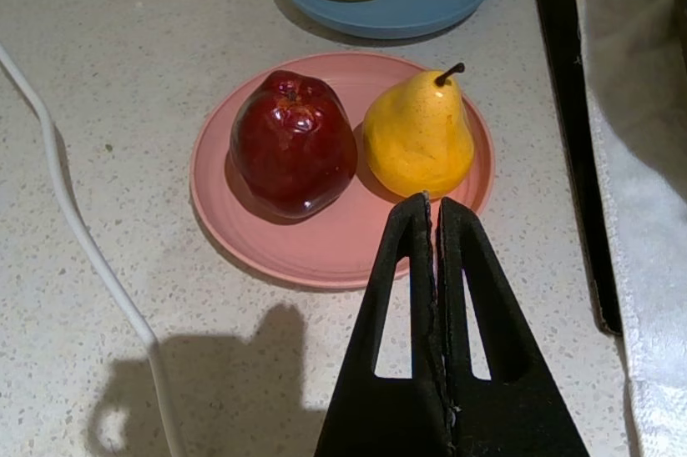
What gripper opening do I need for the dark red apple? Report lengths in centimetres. 7.2cm
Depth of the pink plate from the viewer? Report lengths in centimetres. 32.3cm
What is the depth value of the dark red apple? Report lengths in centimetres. 28.2cm
